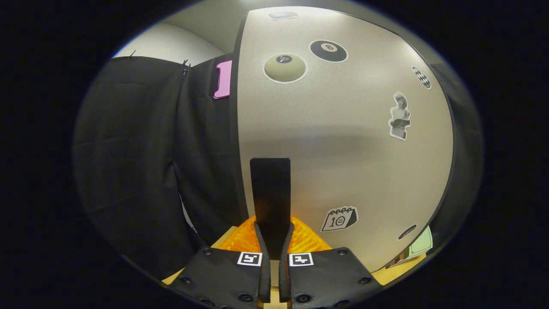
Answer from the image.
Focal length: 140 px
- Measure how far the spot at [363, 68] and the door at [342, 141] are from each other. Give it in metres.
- Roughly 0.112 meters.
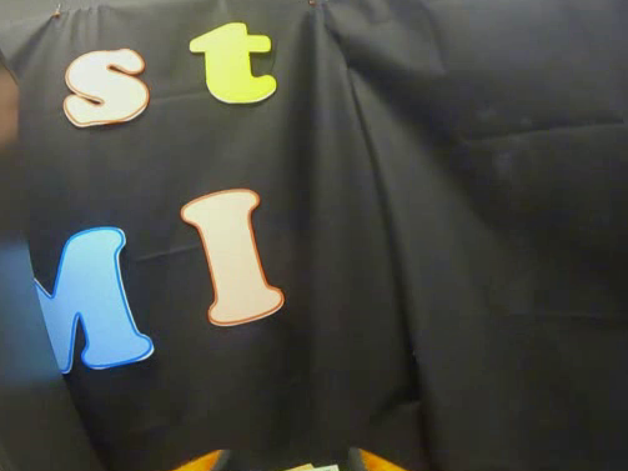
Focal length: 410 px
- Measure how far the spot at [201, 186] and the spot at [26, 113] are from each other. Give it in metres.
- Roughly 0.461 meters.
